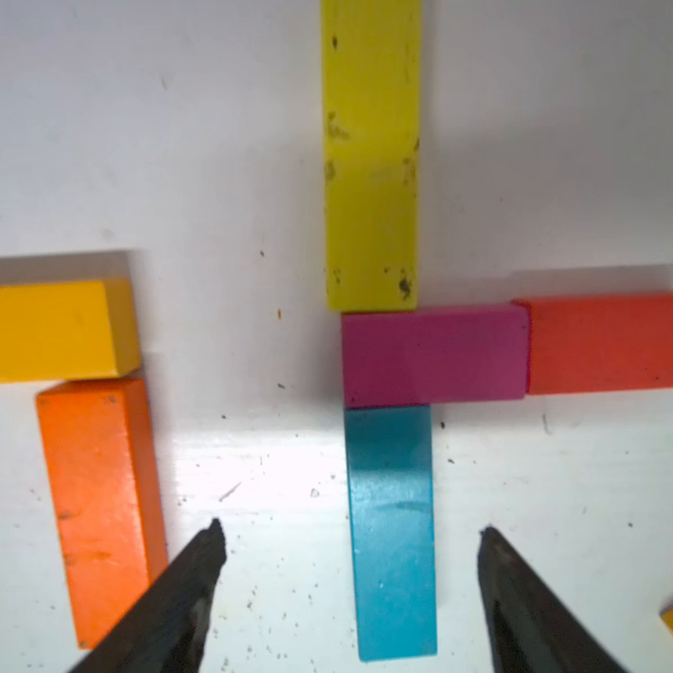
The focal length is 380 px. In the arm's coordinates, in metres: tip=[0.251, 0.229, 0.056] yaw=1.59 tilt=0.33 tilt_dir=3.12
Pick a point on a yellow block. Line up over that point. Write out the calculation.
Yellow block: at (372, 151)
Where the gripper would land: (340, 461)
Offset right in the picture ≈ 0.009 m
Offset up in the picture ≈ 0.098 m
Picture right, in the arm's axes = (cos(yaw), sin(yaw)) = (cos(1.59), sin(1.59)) = (-0.019, 1.000)
Picture up, in the arm's axes = (-sin(yaw), cos(yaw)) = (-1.000, -0.019)
Move = offset right × picture right + offset up × picture up = 0.009 × (-0.019, 1.000) + 0.098 × (-1.000, -0.019) = (-0.098, 0.007) m
Goal = tip + move = (0.251, 0.229) + (-0.098, 0.007) = (0.153, 0.236) m
Distance to move = √((-0.098)² + 0.007²) = 0.098 m
Lined up before moving (within 0.02 m)? 0.098 ≥ 0.02, so no
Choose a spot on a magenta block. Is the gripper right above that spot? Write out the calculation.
Magenta block: at (434, 356)
Where the gripper would land: (340, 461)
Offset right in the picture ≈ 0.030 m
Offset up in the picture ≈ 0.039 m
Picture right, in the arm's axes = (cos(yaw), sin(yaw)) = (cos(1.59), sin(1.59)) = (-0.019, 1.000)
Picture up, in the arm's axes = (-sin(yaw), cos(yaw)) = (-1.000, -0.019)
Move = offset right × picture right + offset up × picture up = 0.030 × (-0.019, 1.000) + 0.039 × (-1.000, -0.019) = (-0.040, 0.029) m
Goal = tip + move = (0.251, 0.229) + (-0.040, 0.029) = (0.211, 0.258) m
Distance to move = √((-0.040)² + 0.029²) = 0.049 m
Lined up (within 0.02 m)? 0.049 ≥ 0.02, so no
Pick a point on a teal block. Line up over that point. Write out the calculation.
Teal block: at (391, 524)
Where the gripper would land: (340, 461)
Offset right in the picture ≈ 0.018 m
Offset up in the picture ≈ -0.015 m
Picture right, in the arm's axes = (cos(yaw), sin(yaw)) = (cos(1.59), sin(1.59)) = (-0.019, 1.000)
Picture up, in the arm's axes = (-sin(yaw), cos(yaw)) = (-1.000, -0.019)
Move = offset right × picture right + offset up × picture up = 0.018 × (-0.019, 1.000) + (-0.015) × (-1.000, -0.019) = (0.015, 0.018) m
Goal = tip + move = (0.251, 0.229) + (0.015, 0.018) = (0.266, 0.247) m
Distance to move = √(0.015² + 0.018²) = 0.023 m
Lined up before moving (within 0.02 m)? 0.023 ≥ 0.02, so no
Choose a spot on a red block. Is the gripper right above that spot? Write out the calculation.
Red block: at (616, 342)
Where the gripper would land: (340, 461)
Offset right in the picture ≈ 0.089 m
Offset up in the picture ≈ 0.044 m
Picture right, in the arm's axes = (cos(yaw), sin(yaw)) = (cos(1.59), sin(1.59)) = (-0.019, 1.000)
Picture up, in the arm's axes = (-sin(yaw), cos(yaw)) = (-1.000, -0.019)
Move = offset right × picture right + offset up × picture up = 0.089 × (-0.019, 1.000) + 0.044 × (-1.000, -0.019) = (-0.046, 0.088) m
Goal = tip + move = (0.251, 0.229) + (-0.046, 0.088) = (0.205, 0.317) m
Distance to move = √((-0.046)² + 0.088²) = 0.099 m
Lined up (within 0.02 m)? 0.099 ≥ 0.02, so no
